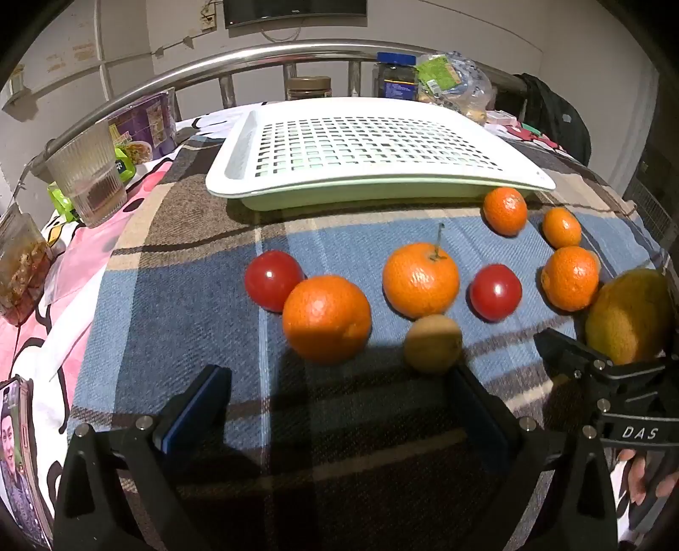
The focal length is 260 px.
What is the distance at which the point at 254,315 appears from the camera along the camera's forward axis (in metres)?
0.130

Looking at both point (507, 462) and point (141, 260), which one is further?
point (141, 260)

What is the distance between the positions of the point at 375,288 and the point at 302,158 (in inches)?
5.93

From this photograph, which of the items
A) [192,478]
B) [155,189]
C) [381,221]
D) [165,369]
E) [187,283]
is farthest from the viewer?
[155,189]

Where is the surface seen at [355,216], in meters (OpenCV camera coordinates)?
(0.014, -0.054, 0.179)

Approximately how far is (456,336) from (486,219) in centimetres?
13.5

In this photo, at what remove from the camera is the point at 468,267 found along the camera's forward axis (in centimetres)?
15.2

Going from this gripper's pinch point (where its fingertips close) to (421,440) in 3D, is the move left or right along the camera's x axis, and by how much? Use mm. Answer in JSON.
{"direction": "right", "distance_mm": 36}

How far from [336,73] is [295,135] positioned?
1.185ft

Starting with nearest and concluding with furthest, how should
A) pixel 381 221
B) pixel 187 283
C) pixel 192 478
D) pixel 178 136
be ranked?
pixel 192 478 → pixel 187 283 → pixel 381 221 → pixel 178 136

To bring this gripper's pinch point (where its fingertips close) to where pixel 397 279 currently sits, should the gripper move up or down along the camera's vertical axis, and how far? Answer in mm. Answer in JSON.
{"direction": "up", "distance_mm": 40}

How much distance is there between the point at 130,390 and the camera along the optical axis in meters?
0.099

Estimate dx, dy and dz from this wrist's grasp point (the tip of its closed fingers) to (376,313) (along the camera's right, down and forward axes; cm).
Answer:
(2.1, -2.4, 0.1)

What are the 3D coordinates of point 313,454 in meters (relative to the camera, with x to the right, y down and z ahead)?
(-0.009, 0.065, 0.090)

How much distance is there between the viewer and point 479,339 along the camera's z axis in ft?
0.397

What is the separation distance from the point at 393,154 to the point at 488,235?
0.123m

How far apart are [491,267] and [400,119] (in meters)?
0.303

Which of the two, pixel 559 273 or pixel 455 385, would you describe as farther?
pixel 559 273

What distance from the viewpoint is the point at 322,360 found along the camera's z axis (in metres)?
0.103

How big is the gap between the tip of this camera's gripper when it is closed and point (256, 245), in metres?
0.088

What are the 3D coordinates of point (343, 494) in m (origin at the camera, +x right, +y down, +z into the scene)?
(0.003, 0.079, 0.080)

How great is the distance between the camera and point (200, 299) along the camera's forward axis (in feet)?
0.443

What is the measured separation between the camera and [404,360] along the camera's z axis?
0.116 metres

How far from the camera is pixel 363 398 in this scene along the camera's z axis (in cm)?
10.5

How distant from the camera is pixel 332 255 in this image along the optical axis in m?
0.156

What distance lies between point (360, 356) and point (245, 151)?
219mm

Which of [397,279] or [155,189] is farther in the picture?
[155,189]
